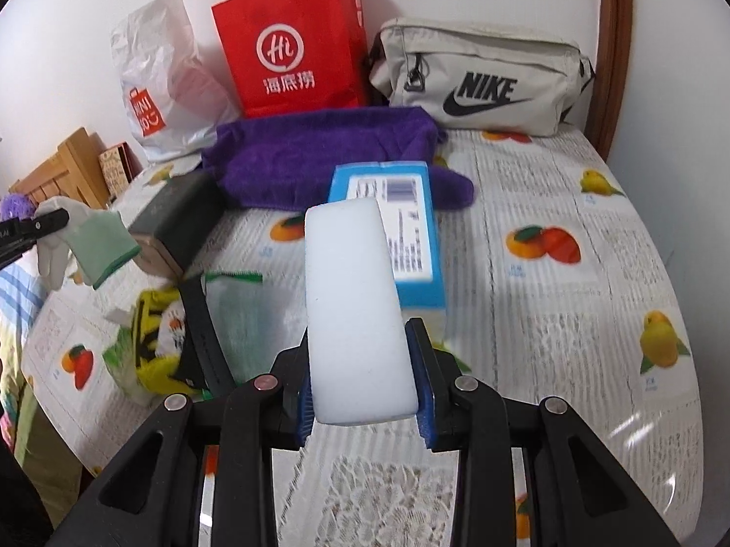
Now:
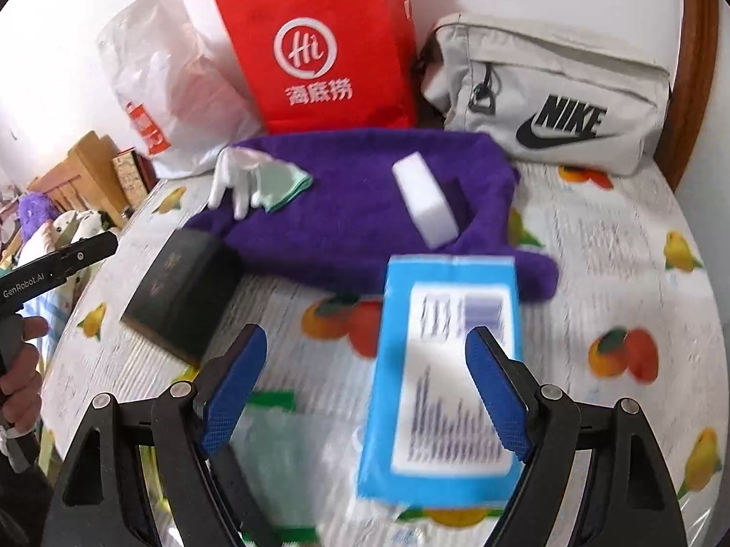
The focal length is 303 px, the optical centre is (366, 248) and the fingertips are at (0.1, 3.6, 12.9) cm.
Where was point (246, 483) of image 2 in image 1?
[216, 336]
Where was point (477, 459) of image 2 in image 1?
[403, 269]
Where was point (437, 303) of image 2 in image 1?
[367, 184]
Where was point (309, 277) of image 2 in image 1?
[278, 200]
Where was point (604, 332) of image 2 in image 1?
[520, 227]
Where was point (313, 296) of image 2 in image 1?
[281, 216]
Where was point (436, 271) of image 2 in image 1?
[368, 170]
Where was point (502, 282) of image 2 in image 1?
[416, 173]
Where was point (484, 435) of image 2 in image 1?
[405, 253]
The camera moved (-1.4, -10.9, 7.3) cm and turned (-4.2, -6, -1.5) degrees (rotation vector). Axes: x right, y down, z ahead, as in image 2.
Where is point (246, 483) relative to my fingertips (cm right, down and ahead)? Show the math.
In image 1: (216, 336)
Lens distortion: too large to triangulate
Depth ≈ 16.7 cm
Right of the camera ≈ -9.2 cm
Down from the camera ≈ 18.1 cm
Offset = (right, down, depth) - fingertips = (-9.2, 18.1, 16.7) - (0.1, 3.6, 12.9) = (-9.3, 14.5, 3.8) cm
Between the fingers? no
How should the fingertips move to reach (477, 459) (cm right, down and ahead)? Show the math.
In image 1: (403, 269)
Lens distortion: too large to triangulate
Depth ≈ 12.0 cm
Right of the camera ≈ 5.7 cm
Down from the camera ≈ 10.9 cm
Offset = (right, down, depth) - fingertips = (5.7, 10.9, 12.0) - (0.1, 3.6, 12.9) = (5.6, 7.3, -0.9) cm
Between the fingers? no
